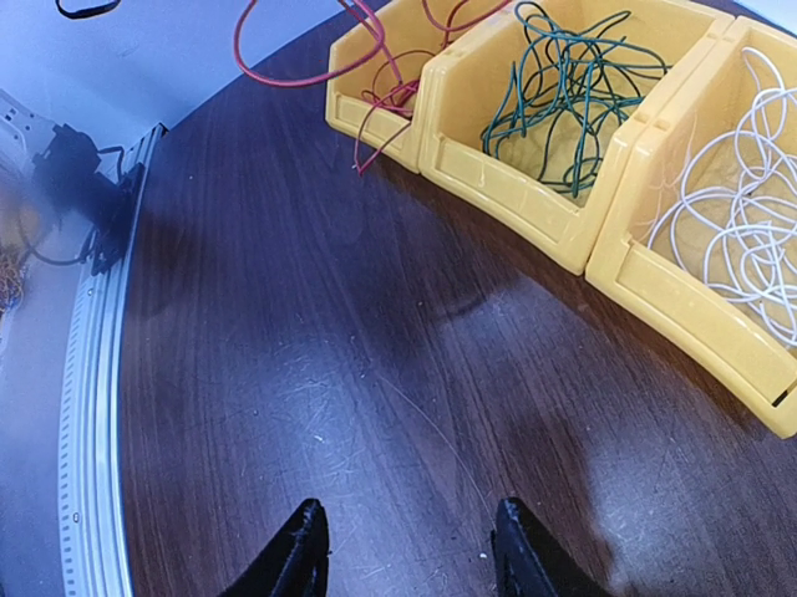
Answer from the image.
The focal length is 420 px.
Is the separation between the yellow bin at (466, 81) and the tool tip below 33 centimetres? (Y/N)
Y
